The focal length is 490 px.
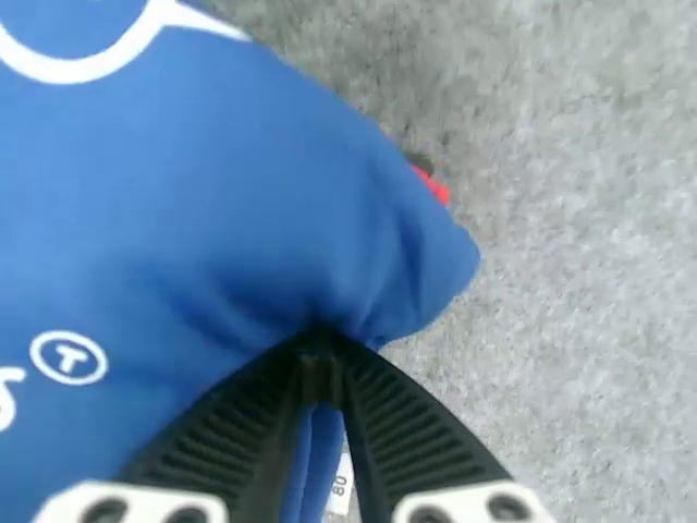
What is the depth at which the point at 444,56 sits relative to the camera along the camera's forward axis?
0.175 metres

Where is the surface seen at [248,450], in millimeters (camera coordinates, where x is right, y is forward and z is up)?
(-20, 89, -34)

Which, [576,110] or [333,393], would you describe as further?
[576,110]

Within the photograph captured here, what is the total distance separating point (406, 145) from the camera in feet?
0.572

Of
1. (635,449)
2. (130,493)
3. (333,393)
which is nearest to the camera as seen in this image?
(130,493)

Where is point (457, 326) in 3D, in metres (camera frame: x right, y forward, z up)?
(0.038, 0.187, -0.024)

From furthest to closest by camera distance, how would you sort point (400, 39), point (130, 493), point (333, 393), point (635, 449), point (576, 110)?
point (635, 449)
point (576, 110)
point (400, 39)
point (333, 393)
point (130, 493)

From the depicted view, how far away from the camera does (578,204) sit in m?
0.196

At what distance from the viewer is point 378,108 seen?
0.559 feet

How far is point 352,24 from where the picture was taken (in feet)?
0.544

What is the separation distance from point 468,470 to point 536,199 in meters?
0.131

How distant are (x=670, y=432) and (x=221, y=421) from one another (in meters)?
0.211

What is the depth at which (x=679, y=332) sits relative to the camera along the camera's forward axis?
0.215 meters

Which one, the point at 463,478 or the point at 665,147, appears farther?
the point at 665,147

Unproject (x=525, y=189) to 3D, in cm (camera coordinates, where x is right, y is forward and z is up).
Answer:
(6.4, 18.9, 2.8)

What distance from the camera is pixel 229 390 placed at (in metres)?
0.104

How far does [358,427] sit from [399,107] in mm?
116

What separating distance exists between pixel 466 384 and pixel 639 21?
0.160 m

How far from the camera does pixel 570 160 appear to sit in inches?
7.58

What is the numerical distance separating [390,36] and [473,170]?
0.055 metres

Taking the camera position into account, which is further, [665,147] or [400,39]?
[665,147]

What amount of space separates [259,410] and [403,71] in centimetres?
12.5

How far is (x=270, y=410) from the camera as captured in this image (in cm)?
10.0
